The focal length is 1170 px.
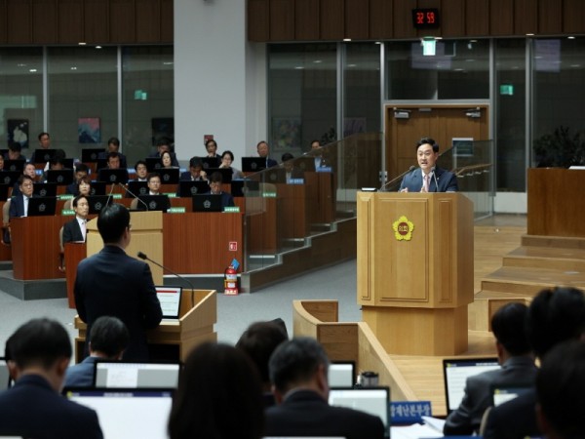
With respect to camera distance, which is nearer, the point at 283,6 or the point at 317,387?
the point at 317,387

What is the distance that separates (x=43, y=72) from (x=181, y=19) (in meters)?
3.29

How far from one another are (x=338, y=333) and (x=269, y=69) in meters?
13.0

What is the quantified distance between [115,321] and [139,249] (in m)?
5.39

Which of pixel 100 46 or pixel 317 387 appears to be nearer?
pixel 317 387

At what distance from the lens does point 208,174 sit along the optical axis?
15.6 metres

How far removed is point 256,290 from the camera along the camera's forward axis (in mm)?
13648

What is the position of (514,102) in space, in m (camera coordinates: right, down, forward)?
(3.63, -1.91, 19.19)

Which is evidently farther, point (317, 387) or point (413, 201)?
point (413, 201)

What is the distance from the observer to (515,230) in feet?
48.6

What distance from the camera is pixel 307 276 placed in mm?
14742

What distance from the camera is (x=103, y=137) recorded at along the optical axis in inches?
841

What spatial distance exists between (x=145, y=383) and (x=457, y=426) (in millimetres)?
1185

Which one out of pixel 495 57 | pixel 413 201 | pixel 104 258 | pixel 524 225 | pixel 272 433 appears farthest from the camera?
pixel 495 57

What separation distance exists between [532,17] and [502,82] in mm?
1278

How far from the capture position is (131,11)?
20.5 metres

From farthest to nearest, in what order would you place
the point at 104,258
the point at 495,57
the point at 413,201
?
the point at 495,57
the point at 413,201
the point at 104,258

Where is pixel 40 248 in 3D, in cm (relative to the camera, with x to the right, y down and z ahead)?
(-283, 32, 1316)

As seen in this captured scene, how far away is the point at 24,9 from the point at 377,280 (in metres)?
14.3

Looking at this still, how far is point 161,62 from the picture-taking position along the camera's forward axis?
2106 cm

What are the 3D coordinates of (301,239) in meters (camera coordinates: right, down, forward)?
(0.12, 0.25, 14.95)

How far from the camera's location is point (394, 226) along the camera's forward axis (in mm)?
8172

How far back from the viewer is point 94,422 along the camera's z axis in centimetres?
336
